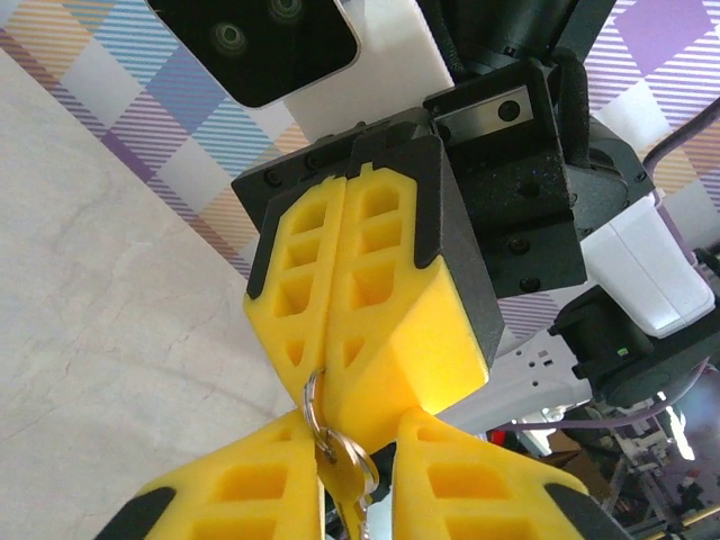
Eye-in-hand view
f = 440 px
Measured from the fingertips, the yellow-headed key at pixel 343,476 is 0.01 m away.
